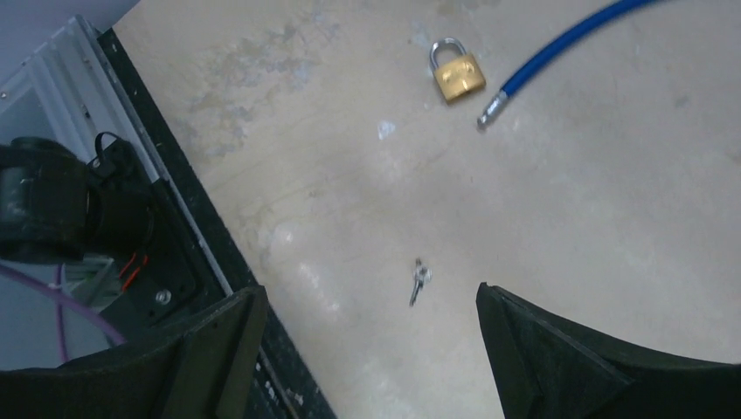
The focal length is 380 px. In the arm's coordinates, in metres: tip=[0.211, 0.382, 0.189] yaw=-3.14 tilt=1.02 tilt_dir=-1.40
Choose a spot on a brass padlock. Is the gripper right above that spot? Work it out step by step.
Brass padlock: pixel (459, 76)
Where the gripper would land: (429, 284)
Error right in the image ≈ 0.032 m
Error up in the image ≈ 0.174 m
Image right, in the arm's axes = (cos(yaw), sin(yaw)) = (cos(-3.14), sin(-3.14)) = (-1.000, -0.002)
Image up, in the arm's axes = (-sin(yaw), cos(yaw)) = (0.002, -1.000)
Move = error right × image right + error up × image up = 0.032 × (-1.000, -0.002) + 0.174 × (0.002, -1.000) = (-0.032, -0.174) m
New position = tip + move = (0.211, 0.382) + (-0.032, -0.174) = (0.179, 0.208) m
Length of the move = √((-0.032)² + (-0.174)²) = 0.177 m
Lined up (within 0.02 m)? 0.177 ≥ 0.02, so no
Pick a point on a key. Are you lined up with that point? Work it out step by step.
Key: pixel (423, 275)
Where the gripper would land: (429, 284)
Error right in the image ≈ -0.004 m
Error up in the image ≈ 0.007 m
Image right, in the arm's axes = (cos(yaw), sin(yaw)) = (cos(-3.14), sin(-3.14)) = (-1.000, -0.002)
Image up, in the arm's axes = (-sin(yaw), cos(yaw)) = (0.002, -1.000)
Move = error right × image right + error up × image up = -0.004 × (-1.000, -0.002) + 0.007 × (0.002, -1.000) = (0.004, -0.007) m
New position = tip + move = (0.211, 0.382) + (0.004, -0.007) = (0.215, 0.375) m
Length of the move = √(0.004² + (-0.007)²) = 0.008 m
Lined up (within 0.02 m)? 0.008 < 0.02, so yes
